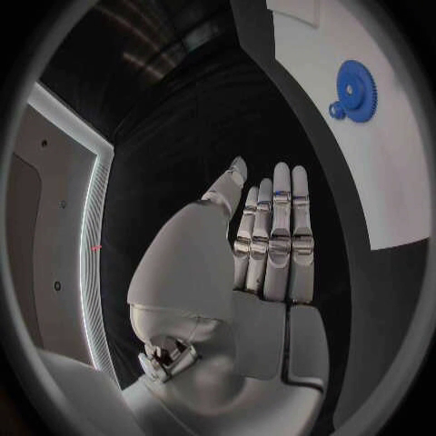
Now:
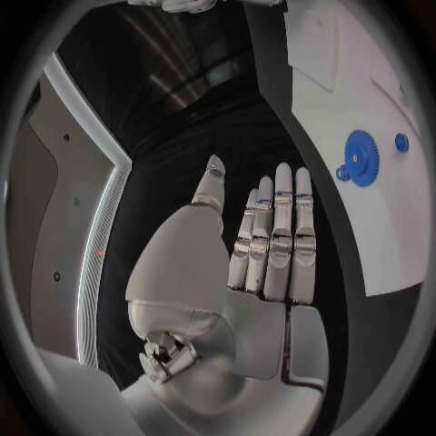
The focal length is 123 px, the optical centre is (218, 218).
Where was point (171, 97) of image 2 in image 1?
[146, 71]
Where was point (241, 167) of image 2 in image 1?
[226, 129]
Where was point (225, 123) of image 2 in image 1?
[207, 87]
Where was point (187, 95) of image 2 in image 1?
[163, 65]
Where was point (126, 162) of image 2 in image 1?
[108, 148]
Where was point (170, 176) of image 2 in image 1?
[154, 152]
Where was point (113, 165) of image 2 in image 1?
[95, 156]
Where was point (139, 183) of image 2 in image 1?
[123, 166]
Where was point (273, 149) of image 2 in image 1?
[260, 107]
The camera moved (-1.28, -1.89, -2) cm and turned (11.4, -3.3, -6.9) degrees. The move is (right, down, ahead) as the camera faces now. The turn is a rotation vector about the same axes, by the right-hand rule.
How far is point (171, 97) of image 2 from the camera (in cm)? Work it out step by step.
In image 1: (146, 71)
Lens distortion: too large to triangulate
Depth by eye ≈ 94.1 cm
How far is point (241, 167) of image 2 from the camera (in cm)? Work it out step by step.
In image 1: (226, 129)
Lens distortion: too large to triangulate
Depth by eye ≈ 78.1 cm
